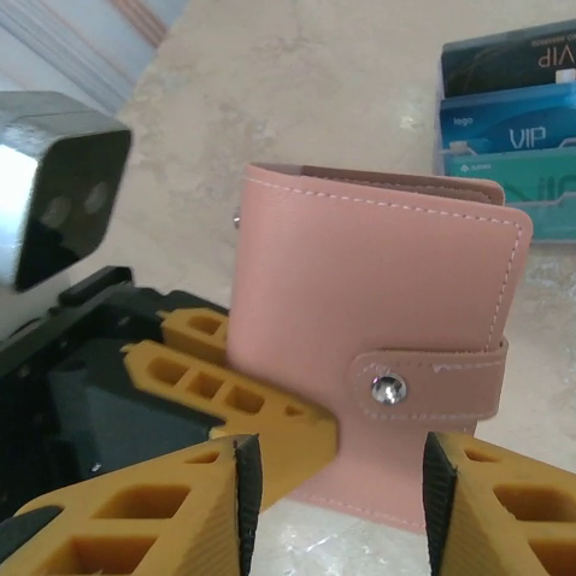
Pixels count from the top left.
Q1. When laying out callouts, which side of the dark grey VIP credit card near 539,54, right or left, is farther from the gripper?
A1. right

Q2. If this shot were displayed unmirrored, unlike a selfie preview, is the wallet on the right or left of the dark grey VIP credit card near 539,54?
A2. left

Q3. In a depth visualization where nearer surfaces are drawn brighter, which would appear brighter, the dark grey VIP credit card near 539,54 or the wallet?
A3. the wallet

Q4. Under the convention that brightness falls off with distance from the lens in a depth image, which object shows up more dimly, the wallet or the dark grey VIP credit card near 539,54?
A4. the dark grey VIP credit card

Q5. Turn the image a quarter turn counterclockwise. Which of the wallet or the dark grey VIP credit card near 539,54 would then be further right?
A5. the wallet

